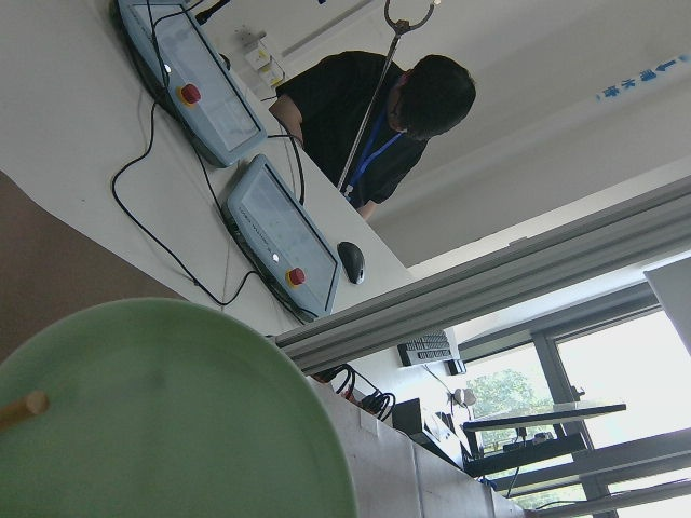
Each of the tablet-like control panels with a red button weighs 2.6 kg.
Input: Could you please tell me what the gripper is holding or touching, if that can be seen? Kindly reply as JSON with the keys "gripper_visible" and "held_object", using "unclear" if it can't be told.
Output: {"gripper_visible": false, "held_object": "unclear"}
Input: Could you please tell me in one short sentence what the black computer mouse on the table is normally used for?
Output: It is normally used to move a pointer and click on things on a computer screen.
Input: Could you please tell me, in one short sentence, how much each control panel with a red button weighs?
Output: Each control panel weighs 2.6 kg.
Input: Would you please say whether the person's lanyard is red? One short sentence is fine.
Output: No, the lanyard is blue.
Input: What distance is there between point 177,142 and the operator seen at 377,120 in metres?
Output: 0.81 m
